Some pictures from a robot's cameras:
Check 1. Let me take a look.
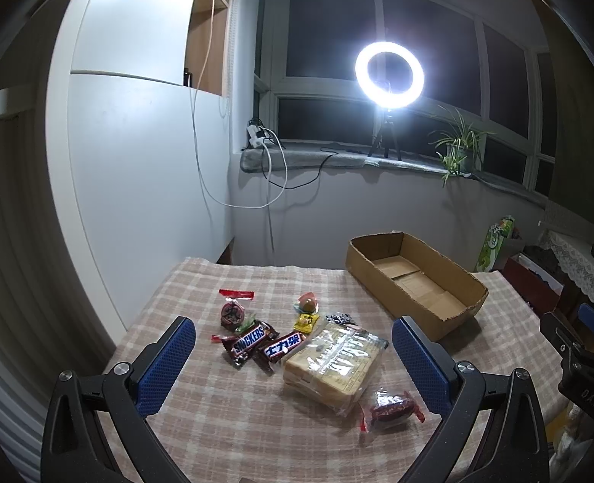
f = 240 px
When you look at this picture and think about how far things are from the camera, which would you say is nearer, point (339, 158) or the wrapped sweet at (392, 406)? The wrapped sweet at (392, 406)
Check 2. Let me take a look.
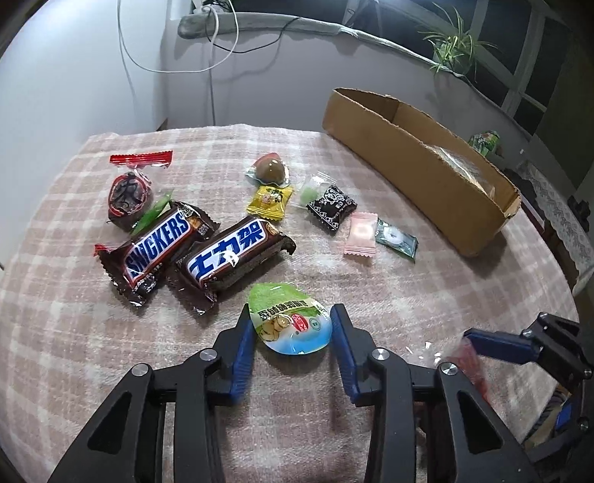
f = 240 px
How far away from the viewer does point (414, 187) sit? 209mm
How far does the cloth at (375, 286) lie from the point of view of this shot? 149mm
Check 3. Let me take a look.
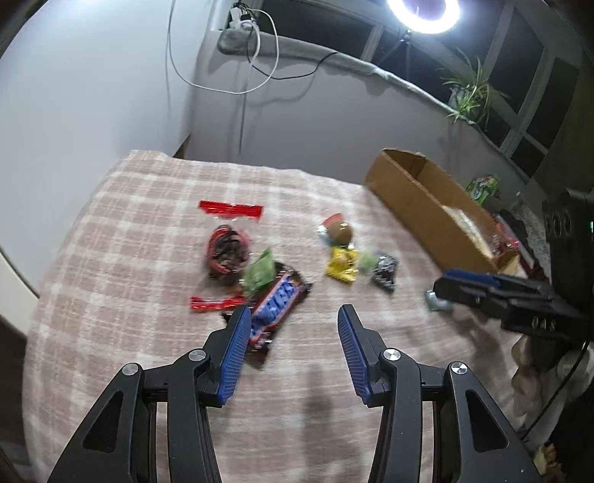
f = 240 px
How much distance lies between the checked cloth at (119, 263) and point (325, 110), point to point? 636mm
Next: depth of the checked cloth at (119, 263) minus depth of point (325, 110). -447mm
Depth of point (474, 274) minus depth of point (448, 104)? -446mm
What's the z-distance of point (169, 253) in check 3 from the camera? 173mm
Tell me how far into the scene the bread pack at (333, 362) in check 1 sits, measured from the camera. 223mm
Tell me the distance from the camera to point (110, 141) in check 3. 203mm
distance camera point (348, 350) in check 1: 243mm
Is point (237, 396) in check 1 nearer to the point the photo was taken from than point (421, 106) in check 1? Yep
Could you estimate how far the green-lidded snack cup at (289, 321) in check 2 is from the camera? 102mm
